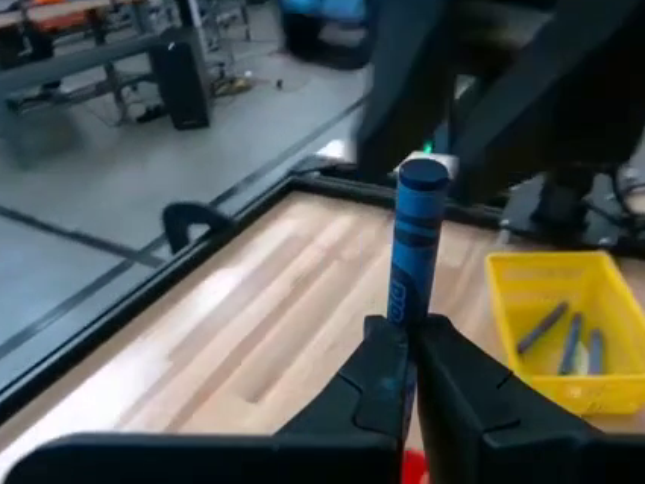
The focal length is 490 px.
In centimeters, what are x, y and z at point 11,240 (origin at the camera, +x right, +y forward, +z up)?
(-152.1, 254.4, 0.6)

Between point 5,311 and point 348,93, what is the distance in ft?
9.547

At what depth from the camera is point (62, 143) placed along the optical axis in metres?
3.654

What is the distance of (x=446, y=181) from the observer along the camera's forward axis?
0.288ft

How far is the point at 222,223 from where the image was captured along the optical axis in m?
0.625

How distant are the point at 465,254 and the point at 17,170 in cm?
350.0

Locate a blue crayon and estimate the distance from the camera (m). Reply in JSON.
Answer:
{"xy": [416, 242], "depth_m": 0.091}

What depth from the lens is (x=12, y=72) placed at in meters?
3.092

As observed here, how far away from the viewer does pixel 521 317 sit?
457 millimetres

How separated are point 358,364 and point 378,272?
474mm

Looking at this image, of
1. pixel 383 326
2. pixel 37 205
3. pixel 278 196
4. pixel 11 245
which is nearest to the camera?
pixel 383 326

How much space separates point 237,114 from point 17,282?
2106 mm

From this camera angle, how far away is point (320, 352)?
1.487 feet

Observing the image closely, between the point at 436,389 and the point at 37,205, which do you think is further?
the point at 37,205

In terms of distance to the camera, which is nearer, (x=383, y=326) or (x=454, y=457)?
(x=454, y=457)

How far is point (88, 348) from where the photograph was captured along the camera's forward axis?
0.486m

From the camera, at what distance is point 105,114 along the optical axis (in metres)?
4.109

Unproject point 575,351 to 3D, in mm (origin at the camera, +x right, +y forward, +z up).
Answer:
(223, 410, -96)
